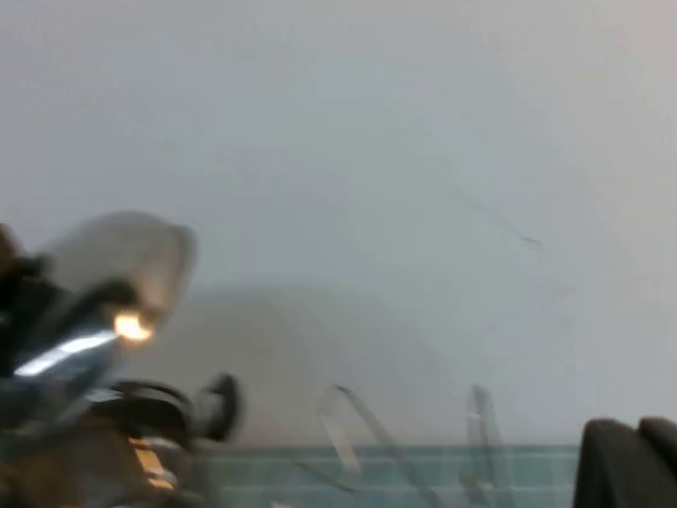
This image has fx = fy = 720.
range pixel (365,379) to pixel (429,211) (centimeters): 18.3
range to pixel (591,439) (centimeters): 11.1
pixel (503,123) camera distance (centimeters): 51.6
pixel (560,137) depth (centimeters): 51.3
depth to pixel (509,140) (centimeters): 52.0
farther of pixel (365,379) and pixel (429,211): pixel (365,379)
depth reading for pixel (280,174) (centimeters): 58.0
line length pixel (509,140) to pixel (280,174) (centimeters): 18.0
